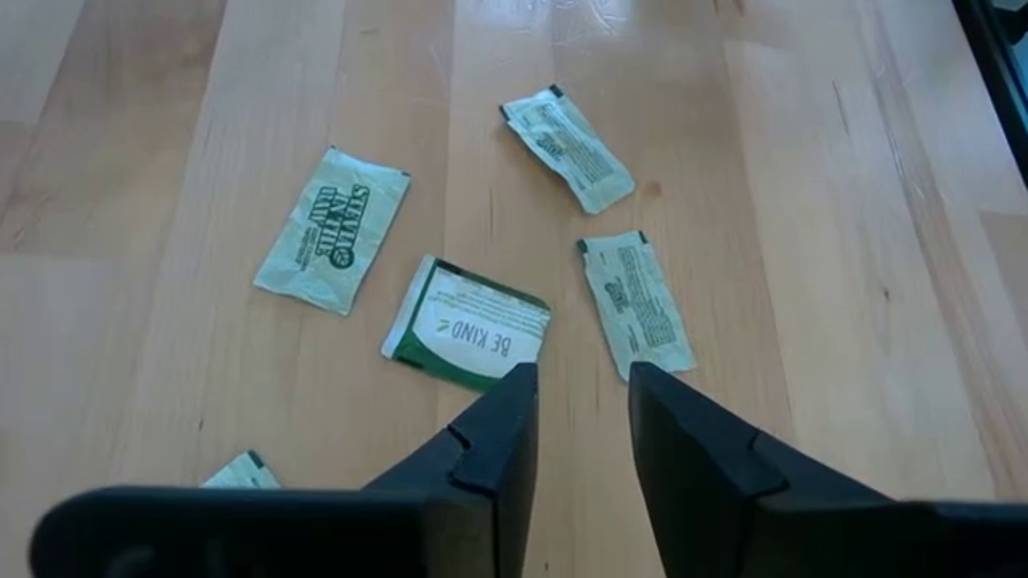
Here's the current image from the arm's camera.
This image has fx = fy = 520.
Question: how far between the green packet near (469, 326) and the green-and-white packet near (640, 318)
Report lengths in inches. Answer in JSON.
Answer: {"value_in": 2.6}

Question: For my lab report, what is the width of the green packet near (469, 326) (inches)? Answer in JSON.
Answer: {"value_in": 2.0}

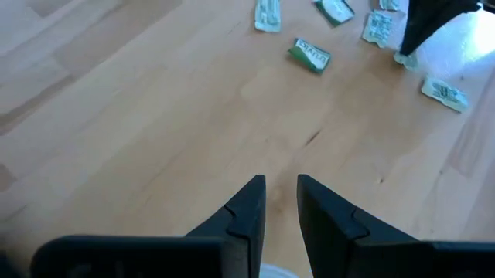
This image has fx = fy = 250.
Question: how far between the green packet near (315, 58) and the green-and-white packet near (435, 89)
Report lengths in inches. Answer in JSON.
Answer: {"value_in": 6.6}

